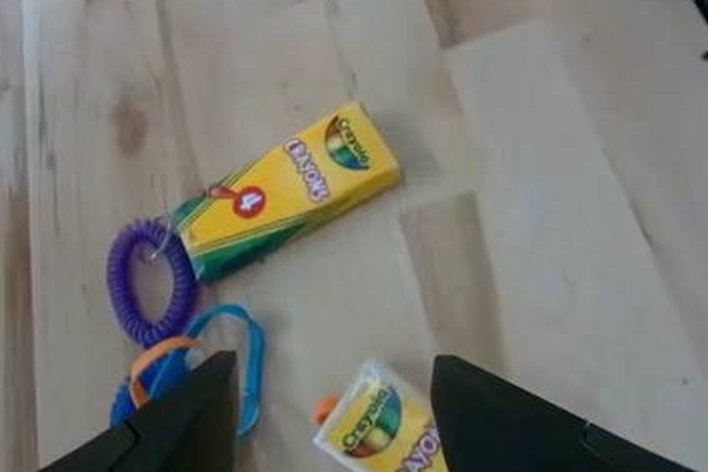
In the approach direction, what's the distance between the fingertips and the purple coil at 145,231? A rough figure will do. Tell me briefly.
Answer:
15 cm.
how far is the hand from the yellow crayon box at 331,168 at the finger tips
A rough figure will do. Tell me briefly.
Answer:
14 cm, roughly.
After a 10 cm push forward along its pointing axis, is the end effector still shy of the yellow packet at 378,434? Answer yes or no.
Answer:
No
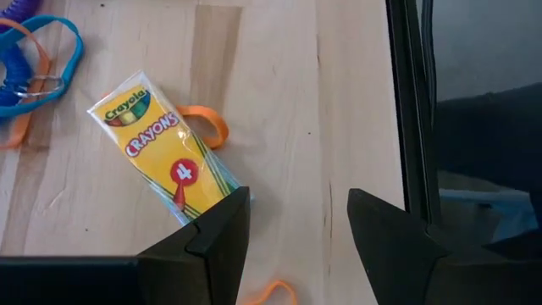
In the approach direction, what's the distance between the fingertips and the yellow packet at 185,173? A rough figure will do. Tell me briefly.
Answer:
4 cm.
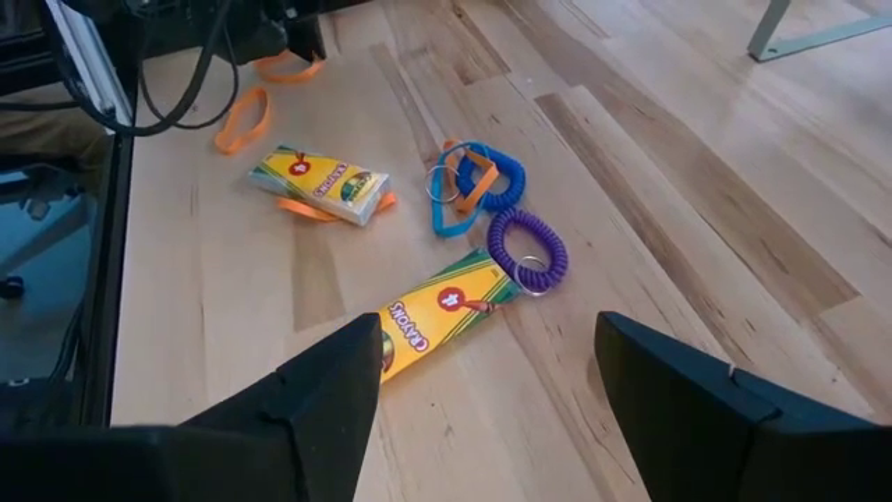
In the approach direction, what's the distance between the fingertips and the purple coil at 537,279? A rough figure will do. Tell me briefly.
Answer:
14 cm.
